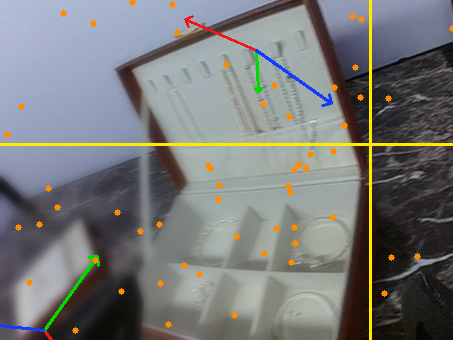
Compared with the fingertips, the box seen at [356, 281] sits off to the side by 7 centimetres to the right.
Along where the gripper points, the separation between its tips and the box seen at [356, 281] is 11 centimetres.
